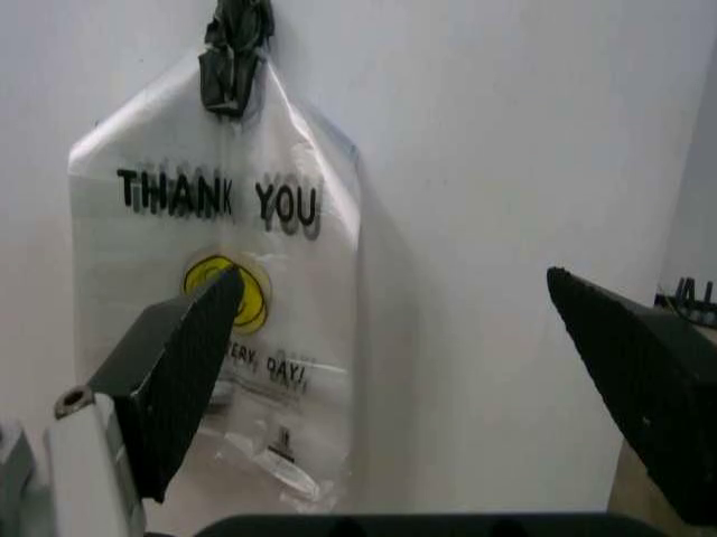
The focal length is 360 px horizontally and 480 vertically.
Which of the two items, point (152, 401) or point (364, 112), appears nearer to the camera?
point (152, 401)

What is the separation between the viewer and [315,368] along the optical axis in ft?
1.31

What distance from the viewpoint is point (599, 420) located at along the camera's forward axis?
1.503 feet

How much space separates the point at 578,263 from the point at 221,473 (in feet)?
1.58

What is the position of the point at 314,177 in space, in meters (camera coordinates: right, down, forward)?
(-0.042, -0.071, 0.372)

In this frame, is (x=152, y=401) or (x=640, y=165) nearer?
(x=152, y=401)

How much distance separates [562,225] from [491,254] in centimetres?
8.5

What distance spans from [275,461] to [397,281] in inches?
8.39

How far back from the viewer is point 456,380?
46.3 cm

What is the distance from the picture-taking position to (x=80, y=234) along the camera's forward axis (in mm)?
382

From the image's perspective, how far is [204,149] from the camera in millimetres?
412

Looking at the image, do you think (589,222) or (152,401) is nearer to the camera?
(152,401)

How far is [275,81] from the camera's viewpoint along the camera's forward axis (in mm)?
390

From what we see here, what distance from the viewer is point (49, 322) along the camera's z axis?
490 mm

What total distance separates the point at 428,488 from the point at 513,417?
132 mm

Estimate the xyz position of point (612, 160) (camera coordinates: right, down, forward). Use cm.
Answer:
(29.1, -9.3, 41.0)

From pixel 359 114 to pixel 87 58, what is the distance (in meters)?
0.33

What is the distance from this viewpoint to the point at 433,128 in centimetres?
41.9

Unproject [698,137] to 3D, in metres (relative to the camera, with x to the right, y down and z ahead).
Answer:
(0.380, -0.111, 0.401)

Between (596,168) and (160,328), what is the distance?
468 millimetres

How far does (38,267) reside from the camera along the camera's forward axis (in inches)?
18.84
